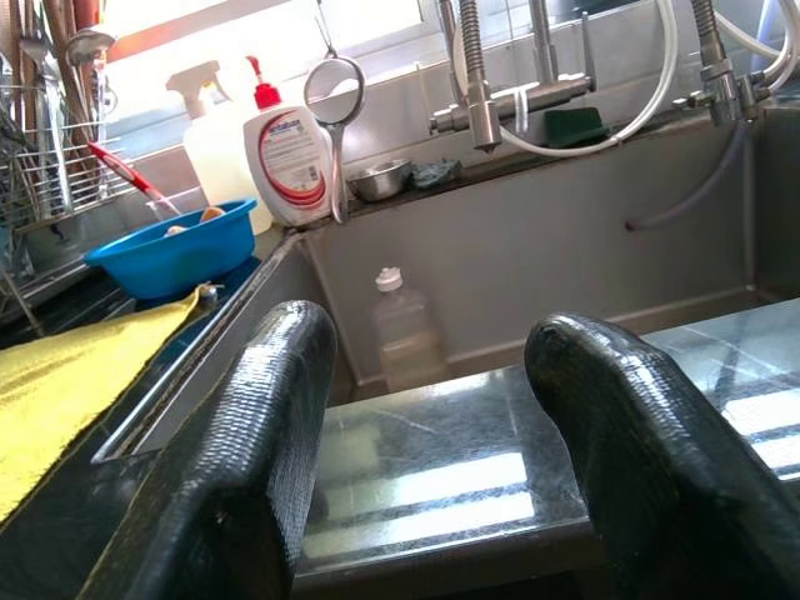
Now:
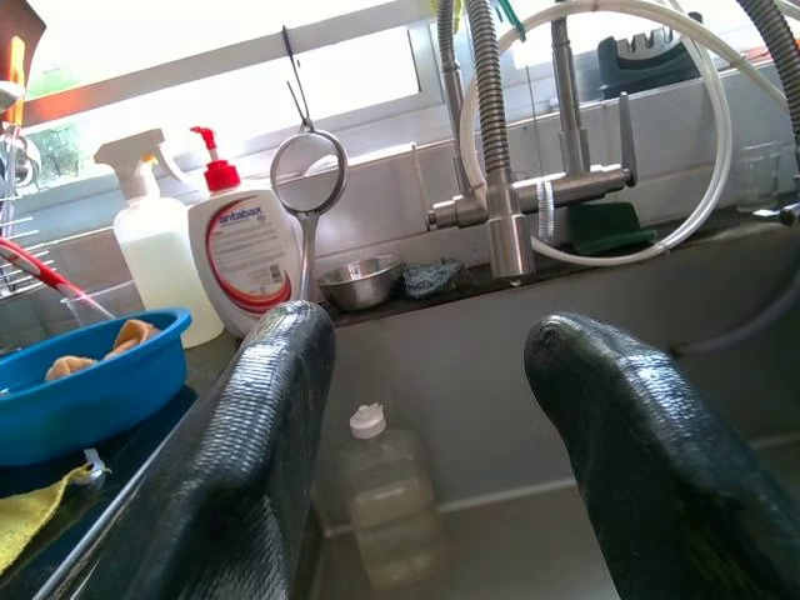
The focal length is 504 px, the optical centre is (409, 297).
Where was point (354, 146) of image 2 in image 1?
[371, 69]
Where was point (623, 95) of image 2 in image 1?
[584, 15]
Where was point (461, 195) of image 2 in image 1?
[456, 104]
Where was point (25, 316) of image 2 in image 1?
[116, 220]
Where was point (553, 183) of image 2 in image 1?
[528, 91]
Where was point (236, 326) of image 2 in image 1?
[284, 216]
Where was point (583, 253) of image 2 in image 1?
[552, 146]
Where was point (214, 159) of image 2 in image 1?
[260, 82]
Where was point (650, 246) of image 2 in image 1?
[607, 139]
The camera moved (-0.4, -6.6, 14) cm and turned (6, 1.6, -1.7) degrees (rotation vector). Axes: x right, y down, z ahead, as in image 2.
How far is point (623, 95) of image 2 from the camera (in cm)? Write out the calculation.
Match in image 1: (584, 15)
Lens distortion: small
Without the rotation = (584, 15) rotated by (-6, -1.6, 1.7) degrees = (567, 88)
Parallax in x = 567 − 623 = -56 px
Pixels from centre = 567 − 409 = 158 px
Depth = (focal length × move right − pixels from centre × move ahead) ÷ parallax = (504 × (-0.4) − 158 × 14) ÷ (-56) = (-201.6 − 2212) ÷ (-56) = -2413.6 ÷ (-56) = 43.1 cm
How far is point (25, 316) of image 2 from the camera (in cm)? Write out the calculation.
Match in image 1: (116, 220)
Lens distortion: small
Without the rotation = (116, 220) rotated by (-6, -1.6, 1.7) degrees = (102, 264)
Parallax in x = 102 − 25 = 77 px
Pixels from centre = 102 − 409 = -307 px
Depth = (focal length × move right − pixels from centre × move ahead) ÷ parallax = (504 × (-0.4) − (-307) × 14) ÷ 77 = (-201.6 − (-4298)) ÷ 77 = 4096.4 ÷ 77 = 53.2 cm
